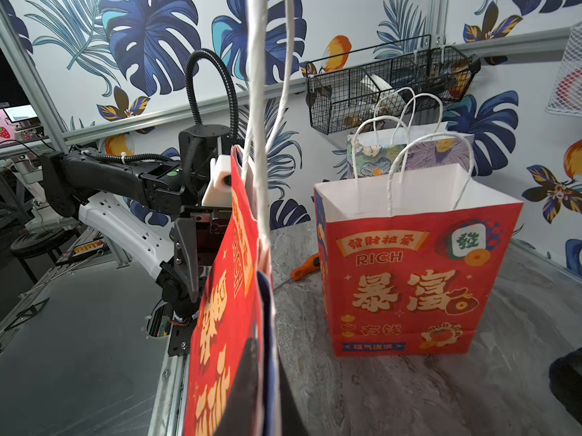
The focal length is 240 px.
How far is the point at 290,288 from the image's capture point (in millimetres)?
593

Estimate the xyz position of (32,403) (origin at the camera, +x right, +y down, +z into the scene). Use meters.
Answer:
(-0.486, 0.327, 0.408)

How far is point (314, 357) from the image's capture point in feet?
1.482

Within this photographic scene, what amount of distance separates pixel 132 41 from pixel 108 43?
0.056 metres

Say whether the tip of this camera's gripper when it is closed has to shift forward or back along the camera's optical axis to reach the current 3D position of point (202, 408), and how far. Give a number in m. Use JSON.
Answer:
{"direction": "forward", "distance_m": 0.081}

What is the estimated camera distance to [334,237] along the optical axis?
321mm

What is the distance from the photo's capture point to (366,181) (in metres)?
0.400

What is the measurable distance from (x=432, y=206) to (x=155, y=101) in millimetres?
660

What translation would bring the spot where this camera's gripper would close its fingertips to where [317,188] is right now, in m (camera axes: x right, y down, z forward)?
(0.052, -0.095, 0.310)

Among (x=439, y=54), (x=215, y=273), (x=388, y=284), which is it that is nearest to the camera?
(x=215, y=273)

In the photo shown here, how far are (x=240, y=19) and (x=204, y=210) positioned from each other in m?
0.522

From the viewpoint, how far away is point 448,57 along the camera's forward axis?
0.676 metres

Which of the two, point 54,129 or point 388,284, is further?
point 54,129

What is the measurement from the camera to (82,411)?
1.294 ft

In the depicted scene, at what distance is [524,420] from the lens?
0.366 meters

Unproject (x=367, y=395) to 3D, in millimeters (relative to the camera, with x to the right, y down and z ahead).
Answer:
(114, 255, 398)

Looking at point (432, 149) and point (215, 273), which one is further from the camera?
point (432, 149)

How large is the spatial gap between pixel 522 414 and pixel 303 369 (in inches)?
11.56

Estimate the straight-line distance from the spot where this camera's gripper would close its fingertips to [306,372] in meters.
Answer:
0.393

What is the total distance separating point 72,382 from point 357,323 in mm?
552

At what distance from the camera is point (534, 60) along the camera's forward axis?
0.545 metres

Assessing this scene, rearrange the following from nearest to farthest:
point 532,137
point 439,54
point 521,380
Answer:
point 521,380 < point 532,137 < point 439,54

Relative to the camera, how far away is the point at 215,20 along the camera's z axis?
1.835 ft

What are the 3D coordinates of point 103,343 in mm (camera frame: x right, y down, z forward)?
(-421, 264, 505)

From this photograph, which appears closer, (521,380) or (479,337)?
(521,380)

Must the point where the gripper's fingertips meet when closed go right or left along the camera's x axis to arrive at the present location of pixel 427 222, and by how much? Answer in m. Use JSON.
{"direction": "right", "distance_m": 0.169}

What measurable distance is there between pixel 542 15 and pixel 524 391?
23.84 inches
